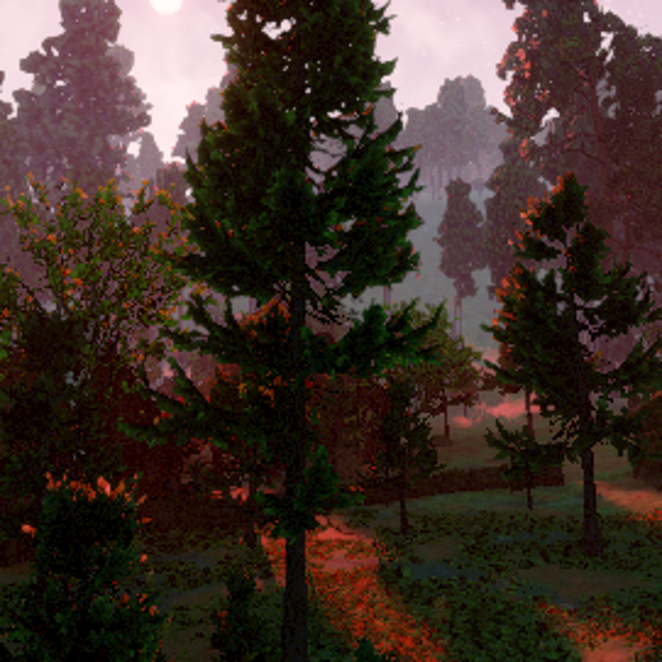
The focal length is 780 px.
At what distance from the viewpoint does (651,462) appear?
40597 millimetres

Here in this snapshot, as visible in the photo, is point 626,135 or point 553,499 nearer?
point 553,499

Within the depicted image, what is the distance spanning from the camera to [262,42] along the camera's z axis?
22.1 meters

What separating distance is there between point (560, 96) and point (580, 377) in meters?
53.2

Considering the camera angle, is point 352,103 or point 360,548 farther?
point 360,548

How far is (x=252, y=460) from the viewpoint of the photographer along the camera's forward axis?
3099cm

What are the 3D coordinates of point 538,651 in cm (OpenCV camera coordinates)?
(614, 882, 2456)

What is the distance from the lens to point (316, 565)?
3082 cm

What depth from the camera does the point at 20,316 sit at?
26123 mm

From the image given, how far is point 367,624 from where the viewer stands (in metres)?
26.4

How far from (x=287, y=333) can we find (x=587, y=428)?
13710 mm

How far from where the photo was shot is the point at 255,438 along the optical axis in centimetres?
2180

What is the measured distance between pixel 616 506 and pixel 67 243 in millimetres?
26768

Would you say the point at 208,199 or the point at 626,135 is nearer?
the point at 208,199

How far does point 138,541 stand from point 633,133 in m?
55.6

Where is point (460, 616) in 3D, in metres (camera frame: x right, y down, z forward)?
(4.27, 8.61, 26.97)

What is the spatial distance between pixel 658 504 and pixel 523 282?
46.6 feet

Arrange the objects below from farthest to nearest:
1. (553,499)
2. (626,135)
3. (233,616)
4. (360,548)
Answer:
(626,135) → (553,499) → (360,548) → (233,616)

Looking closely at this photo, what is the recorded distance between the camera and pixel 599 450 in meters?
52.4

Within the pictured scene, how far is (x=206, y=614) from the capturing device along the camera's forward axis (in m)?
26.8

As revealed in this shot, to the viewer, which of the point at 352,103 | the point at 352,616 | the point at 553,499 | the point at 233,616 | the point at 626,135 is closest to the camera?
the point at 233,616

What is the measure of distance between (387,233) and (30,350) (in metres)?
11.7

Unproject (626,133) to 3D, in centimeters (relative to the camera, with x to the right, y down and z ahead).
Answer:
(2919, -1965, 7240)
